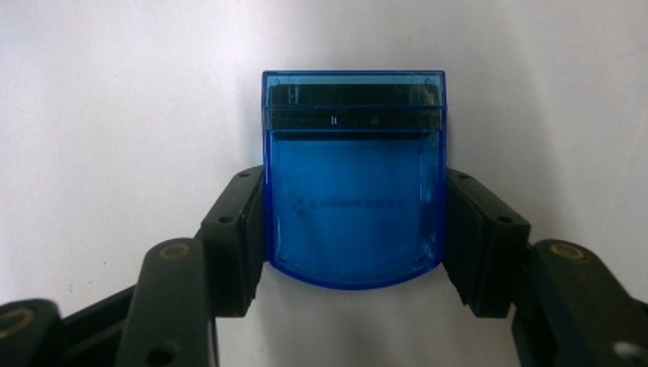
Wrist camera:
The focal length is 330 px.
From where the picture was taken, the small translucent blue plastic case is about 8.2 cm away.
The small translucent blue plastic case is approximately 4.6 cm in width.
